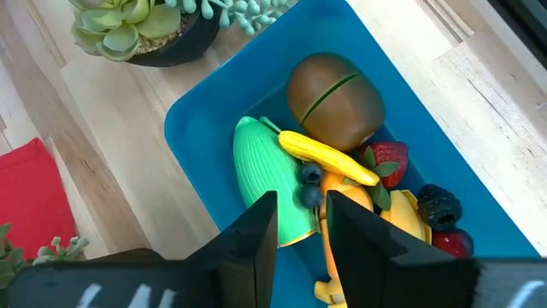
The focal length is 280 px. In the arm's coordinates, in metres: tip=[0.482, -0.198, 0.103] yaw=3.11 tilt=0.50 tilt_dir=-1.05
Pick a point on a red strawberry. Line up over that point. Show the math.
Red strawberry: at (385, 155)
Going straight down, the gripper lands at: (330, 187)
Gap right in the image: about 0.036 m
Gap up in the image: about 0.022 m
Image right, in the arm's axes = (cos(yaw), sin(yaw)) = (cos(3.11), sin(3.11)) = (-1.000, 0.032)
Image up, in the arm's axes = (-sin(yaw), cos(yaw)) = (-0.032, -1.000)
Move = gap right * image right + gap up * image up = 0.036 * (-1.000, 0.032) + 0.022 * (-0.032, -1.000) = (-0.037, -0.021) m
Goal = tip + move = (0.482, -0.198) + (-0.037, -0.021) = (0.445, -0.219) m
Distance to move = sqrt((-0.037)^2 + (-0.021)^2) = 0.043 m
Lined up before moving (within 0.02 m)? 0.043 >= 0.02, so no
